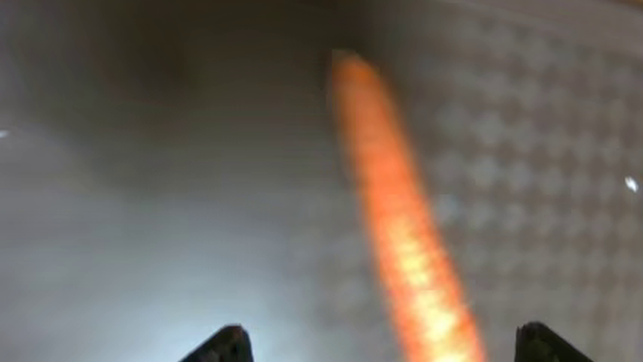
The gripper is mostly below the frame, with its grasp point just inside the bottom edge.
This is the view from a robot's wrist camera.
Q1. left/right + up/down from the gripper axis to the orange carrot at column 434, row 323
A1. 0.7 inches right / 1.9 inches down.

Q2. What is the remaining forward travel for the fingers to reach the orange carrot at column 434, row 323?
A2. 2.4 inches.

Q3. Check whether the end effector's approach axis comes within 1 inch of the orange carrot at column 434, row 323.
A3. No.

